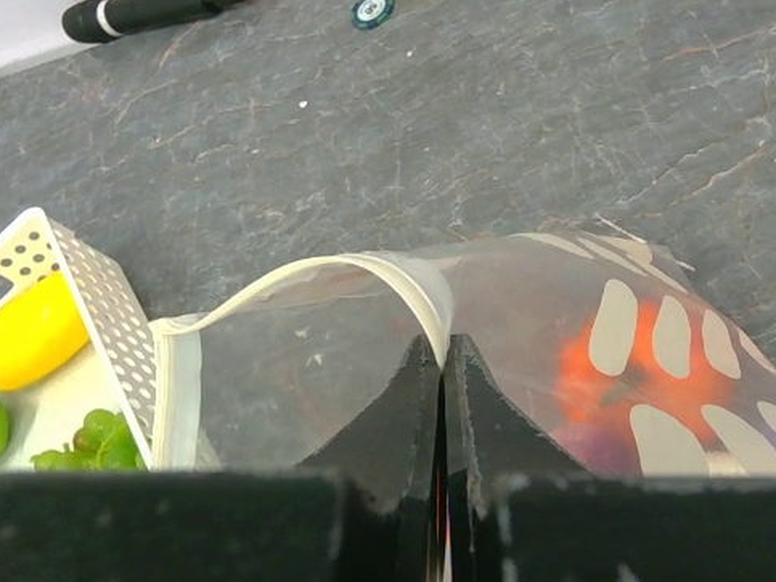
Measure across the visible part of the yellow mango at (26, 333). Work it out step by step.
Physical size ≈ 6.3 cm
Endpoints: (5, 302), (52, 371)
Apparent size = √((52 - 5)² + (371 - 302)²) = 83 px
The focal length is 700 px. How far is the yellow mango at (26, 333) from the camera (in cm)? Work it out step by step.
Distance = focal length × physical size / apparent size = 700 × 6.3 / 83 = 53.1 cm
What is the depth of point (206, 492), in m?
0.03
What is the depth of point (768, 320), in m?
0.36
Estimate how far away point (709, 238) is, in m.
0.39
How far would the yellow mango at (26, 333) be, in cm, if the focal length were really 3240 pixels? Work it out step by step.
Distance = focal length × physical size / apparent size = 3240 × 6.3 / 83 = 245.9 cm
